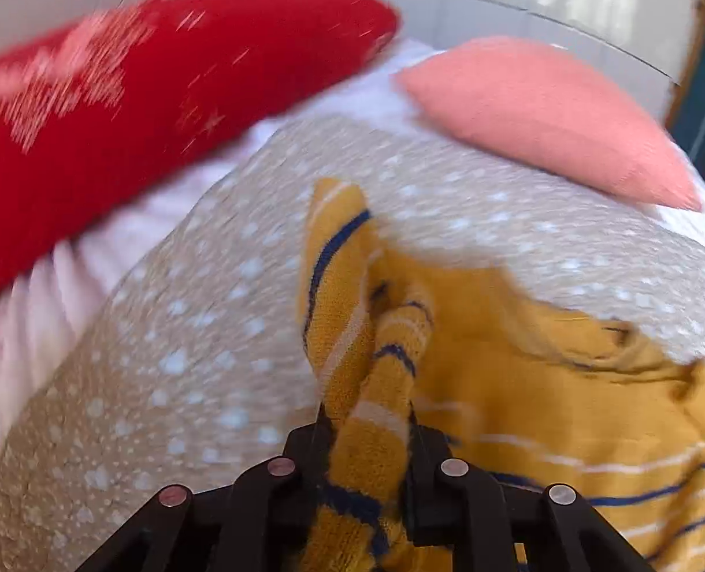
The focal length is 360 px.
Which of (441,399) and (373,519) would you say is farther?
(441,399)

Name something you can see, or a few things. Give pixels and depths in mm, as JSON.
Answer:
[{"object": "tan dotted quilt", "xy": [207, 346], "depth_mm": 213}, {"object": "yellow sweater", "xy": [571, 386], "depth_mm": 168}, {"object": "salmon cushion", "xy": [542, 109], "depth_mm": 317}]

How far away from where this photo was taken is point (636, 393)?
0.163m

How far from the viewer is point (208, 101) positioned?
1.089 feet

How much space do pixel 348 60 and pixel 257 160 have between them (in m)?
0.386

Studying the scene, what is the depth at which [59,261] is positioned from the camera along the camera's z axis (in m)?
0.251

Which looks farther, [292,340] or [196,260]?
[196,260]

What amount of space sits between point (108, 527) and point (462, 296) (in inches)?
10.38

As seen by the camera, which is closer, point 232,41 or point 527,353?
point 527,353

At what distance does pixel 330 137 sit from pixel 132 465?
0.368m

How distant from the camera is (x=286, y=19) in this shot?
1.311 ft

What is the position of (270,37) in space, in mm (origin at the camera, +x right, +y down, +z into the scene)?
(-110, -329, 376)

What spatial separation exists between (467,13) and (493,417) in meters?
1.945

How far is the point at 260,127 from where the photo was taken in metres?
0.404

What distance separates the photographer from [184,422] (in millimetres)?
178

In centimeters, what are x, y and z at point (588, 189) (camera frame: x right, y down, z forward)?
(30.4, -13.0, 37.5)

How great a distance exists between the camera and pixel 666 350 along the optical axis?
0.215 meters

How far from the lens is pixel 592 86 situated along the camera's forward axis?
0.306 m
